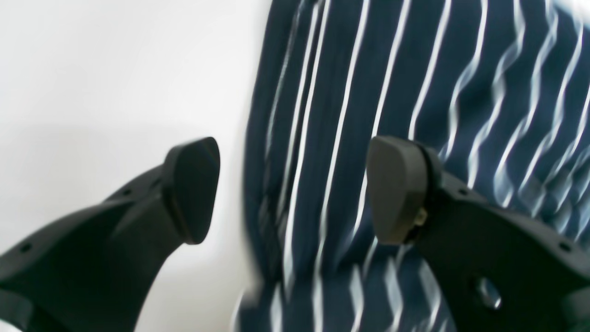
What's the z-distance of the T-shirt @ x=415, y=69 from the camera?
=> 18.4 cm
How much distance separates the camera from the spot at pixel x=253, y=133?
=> 18.1 cm
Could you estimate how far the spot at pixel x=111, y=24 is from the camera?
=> 17.2 cm
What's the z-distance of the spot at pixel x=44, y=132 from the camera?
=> 17.4 cm
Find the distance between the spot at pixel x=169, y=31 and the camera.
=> 17.4 cm
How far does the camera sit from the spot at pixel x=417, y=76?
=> 18.5 cm
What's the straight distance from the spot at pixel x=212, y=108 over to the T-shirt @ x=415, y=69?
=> 15.1 cm
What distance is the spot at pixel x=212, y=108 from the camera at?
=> 17.9 cm
